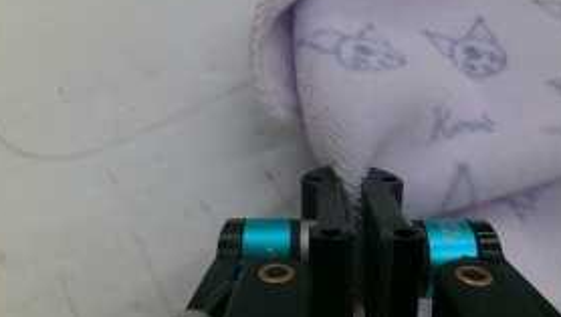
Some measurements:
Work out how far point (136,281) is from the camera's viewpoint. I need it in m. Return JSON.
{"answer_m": 0.111}
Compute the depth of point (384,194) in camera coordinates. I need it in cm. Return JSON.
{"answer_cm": 8.8}
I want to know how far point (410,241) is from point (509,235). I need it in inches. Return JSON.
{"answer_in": 1.7}
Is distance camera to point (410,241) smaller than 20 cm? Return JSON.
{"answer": true}
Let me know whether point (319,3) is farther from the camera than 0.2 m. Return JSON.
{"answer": false}
